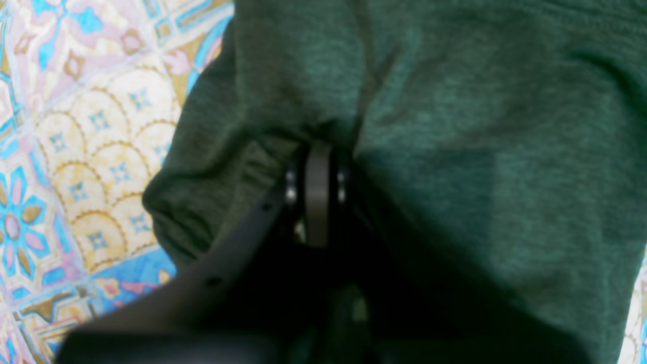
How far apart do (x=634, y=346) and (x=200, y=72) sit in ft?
0.767

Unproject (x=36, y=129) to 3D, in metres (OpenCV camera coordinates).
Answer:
(-0.146, -0.027, 0.139)

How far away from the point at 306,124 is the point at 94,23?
0.112 m

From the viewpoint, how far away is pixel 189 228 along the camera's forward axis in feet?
0.413

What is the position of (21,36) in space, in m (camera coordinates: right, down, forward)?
(-0.146, -0.071, 0.131)

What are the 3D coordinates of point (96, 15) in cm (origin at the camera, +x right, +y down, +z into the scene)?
(-10.4, -7.7, 12.6)

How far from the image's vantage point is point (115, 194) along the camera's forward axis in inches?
5.48

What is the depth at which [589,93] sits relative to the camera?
95 millimetres

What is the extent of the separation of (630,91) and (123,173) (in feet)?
0.693

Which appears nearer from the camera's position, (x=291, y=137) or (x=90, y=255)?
(x=291, y=137)

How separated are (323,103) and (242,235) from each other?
0.197 feet

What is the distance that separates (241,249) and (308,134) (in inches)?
2.31

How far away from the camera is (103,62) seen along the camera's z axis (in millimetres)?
129

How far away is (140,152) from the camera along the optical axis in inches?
5.26

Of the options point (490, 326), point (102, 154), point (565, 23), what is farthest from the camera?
point (102, 154)

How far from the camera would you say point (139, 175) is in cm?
13.6

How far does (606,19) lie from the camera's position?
0.328 ft

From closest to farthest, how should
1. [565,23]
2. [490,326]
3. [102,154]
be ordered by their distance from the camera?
[490,326], [565,23], [102,154]

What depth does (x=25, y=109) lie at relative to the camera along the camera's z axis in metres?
0.138

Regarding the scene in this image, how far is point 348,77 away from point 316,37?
19 mm

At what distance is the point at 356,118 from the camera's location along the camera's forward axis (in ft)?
0.355

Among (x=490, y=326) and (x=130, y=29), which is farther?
(x=130, y=29)
